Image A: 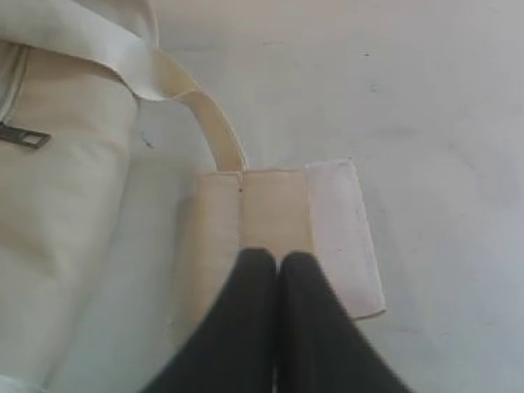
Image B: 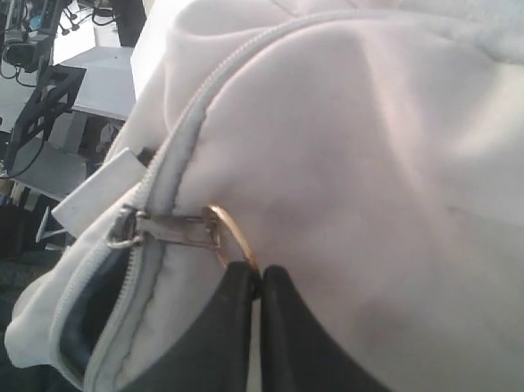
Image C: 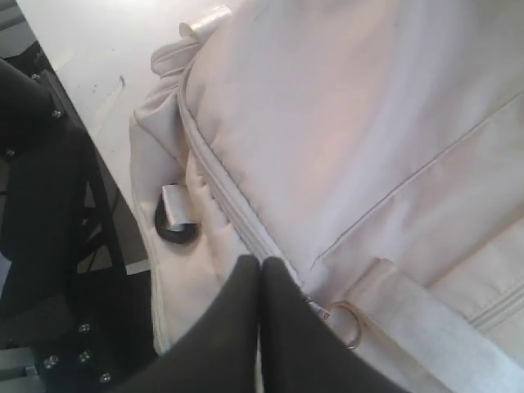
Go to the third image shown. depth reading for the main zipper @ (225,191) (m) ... 0.26
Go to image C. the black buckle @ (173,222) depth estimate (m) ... 0.28
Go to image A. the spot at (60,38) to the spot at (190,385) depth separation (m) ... 0.27
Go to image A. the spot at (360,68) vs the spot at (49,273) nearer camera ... spot at (49,273)
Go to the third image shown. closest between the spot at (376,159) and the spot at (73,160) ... spot at (376,159)
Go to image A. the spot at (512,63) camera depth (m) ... 0.48
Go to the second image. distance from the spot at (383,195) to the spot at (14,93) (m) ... 2.31
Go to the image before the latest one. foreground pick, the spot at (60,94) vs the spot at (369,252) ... spot at (369,252)
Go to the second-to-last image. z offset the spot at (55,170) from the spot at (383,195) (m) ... 2.51
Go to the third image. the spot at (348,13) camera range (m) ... 0.28
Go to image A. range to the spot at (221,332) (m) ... 0.09
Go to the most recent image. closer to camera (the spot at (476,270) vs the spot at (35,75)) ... spot at (476,270)
